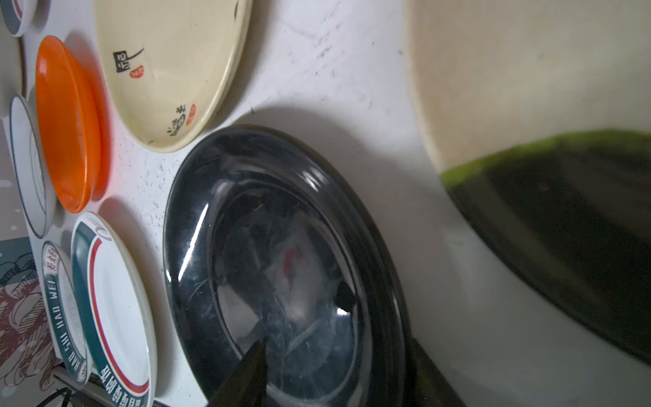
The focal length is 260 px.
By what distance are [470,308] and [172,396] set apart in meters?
0.261

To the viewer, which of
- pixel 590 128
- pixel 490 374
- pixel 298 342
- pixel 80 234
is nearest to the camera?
pixel 590 128

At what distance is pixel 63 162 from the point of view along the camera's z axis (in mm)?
291

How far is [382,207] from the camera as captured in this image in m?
0.093

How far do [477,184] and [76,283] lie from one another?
0.393 m

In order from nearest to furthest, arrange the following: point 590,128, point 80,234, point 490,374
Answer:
point 590,128 → point 490,374 → point 80,234

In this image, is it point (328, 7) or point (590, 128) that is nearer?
point (590, 128)

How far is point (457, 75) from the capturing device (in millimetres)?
64

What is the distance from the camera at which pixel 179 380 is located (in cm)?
21.4

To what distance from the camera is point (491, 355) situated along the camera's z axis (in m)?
0.079

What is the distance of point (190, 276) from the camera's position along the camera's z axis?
148mm

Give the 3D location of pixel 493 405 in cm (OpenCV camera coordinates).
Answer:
(5.4, 6.1, 8.0)

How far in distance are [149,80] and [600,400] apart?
0.246 metres

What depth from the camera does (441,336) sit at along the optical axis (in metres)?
0.087

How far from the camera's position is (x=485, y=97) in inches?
2.49

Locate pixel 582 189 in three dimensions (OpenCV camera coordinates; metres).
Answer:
(0.060, -0.003, 0.058)

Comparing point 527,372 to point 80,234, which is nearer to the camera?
point 527,372

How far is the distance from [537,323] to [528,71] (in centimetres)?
6.4

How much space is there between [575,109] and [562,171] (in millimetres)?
14

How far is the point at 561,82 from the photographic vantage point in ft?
0.196

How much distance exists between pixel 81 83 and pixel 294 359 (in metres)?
0.263

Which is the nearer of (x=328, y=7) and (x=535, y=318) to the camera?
(x=535, y=318)

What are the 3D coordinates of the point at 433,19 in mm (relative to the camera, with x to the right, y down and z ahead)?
(27, -43, 63)
